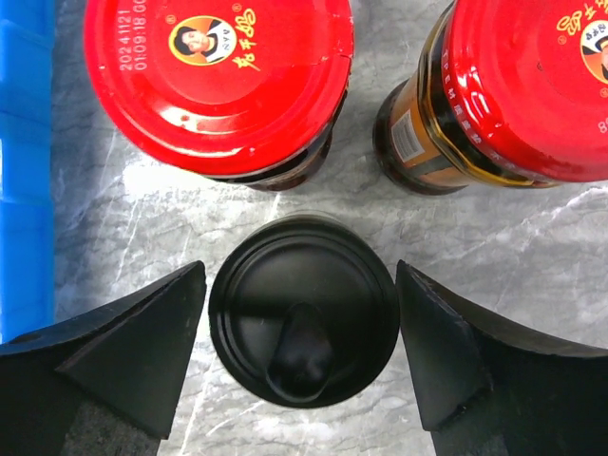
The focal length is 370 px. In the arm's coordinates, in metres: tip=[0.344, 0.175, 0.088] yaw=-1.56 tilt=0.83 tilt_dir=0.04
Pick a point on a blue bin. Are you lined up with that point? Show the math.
Blue bin: pixel (26, 19)
Spot straight below the gripper: (298, 272)
Error right in the picture ≈ -0.138 m
Error up in the picture ≈ 0.119 m
Picture right, in the arm's axes = (cos(yaw), sin(yaw)) = (cos(-1.56), sin(-1.56)) = (0.011, -1.000)
Picture up, in the arm's axes = (-sin(yaw), cos(yaw)) = (1.000, 0.011)
Move = error right × picture right + error up × picture up = -0.138 × (0.011, -1.000) + 0.119 × (1.000, 0.011) = (0.117, 0.139) m
Goal = tip + move = (0.344, 0.175) + (0.117, 0.139) = (0.461, 0.314) m
Length of the move = √(0.117² + 0.139²) = 0.182 m
Lined up (within 0.02 m)? 0.182 ≥ 0.02, so no
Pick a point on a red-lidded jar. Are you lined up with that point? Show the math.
Red-lidded jar: pixel (226, 89)
Spot straight below the gripper: (298, 272)
Error right in the picture ≈ -0.012 m
Error up in the picture ≈ 0.053 m
Picture right, in the arm's axes = (cos(yaw), sin(yaw)) = (cos(-1.56), sin(-1.56)) = (0.011, -1.000)
Picture up, in the arm's axes = (-sin(yaw), cos(yaw)) = (1.000, 0.011)
Move = error right × picture right + error up × picture up = -0.012 × (0.011, -1.000) + 0.053 × (1.000, 0.011) = (0.053, 0.013) m
Goal = tip + move = (0.344, 0.175) + (0.053, 0.013) = (0.397, 0.188) m
Length of the move = √(0.053² + 0.013²) = 0.055 m
Lined up (within 0.02 m)? 0.055 ≥ 0.02, so no
